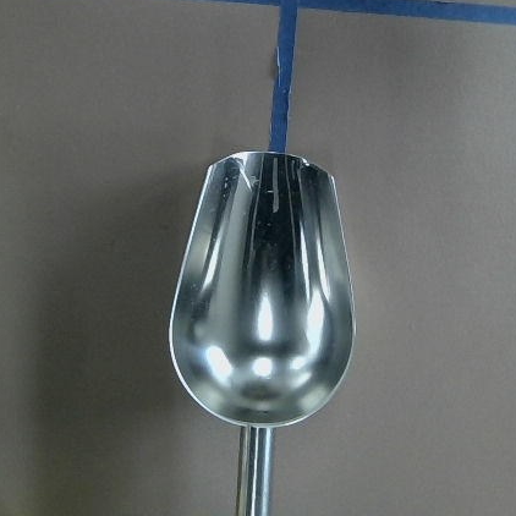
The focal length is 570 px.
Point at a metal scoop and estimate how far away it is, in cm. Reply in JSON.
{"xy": [262, 314], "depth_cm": 30.9}
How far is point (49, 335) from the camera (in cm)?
33.7
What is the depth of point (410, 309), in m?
0.338
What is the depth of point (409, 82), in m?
0.331
